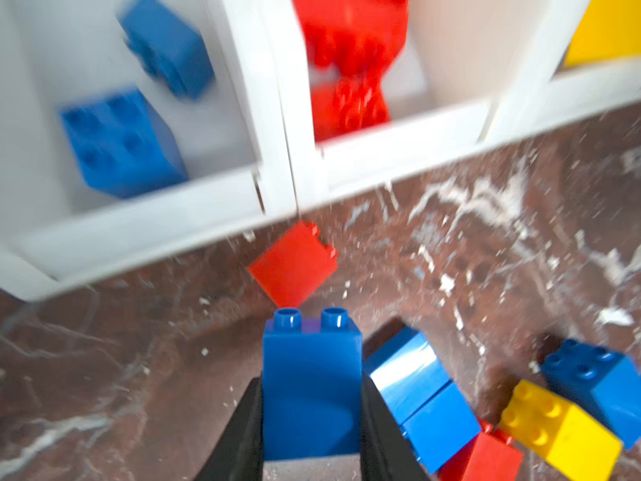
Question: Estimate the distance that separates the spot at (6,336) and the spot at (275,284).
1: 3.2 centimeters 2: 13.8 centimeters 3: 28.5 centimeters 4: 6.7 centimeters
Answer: 2

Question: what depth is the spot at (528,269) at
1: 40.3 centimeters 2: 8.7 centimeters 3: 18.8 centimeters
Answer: 3

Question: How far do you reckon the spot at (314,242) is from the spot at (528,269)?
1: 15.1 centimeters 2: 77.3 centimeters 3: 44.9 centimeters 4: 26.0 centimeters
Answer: 1

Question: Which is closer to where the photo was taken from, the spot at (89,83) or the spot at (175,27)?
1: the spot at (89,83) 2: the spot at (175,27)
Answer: 2

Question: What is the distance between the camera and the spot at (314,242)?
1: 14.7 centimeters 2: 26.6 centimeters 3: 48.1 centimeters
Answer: 1

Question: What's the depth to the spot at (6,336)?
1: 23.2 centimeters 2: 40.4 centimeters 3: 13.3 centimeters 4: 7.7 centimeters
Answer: 3

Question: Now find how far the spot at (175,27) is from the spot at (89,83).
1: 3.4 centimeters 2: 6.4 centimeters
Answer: 2

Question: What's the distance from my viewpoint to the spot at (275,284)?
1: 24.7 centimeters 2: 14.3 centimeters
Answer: 2

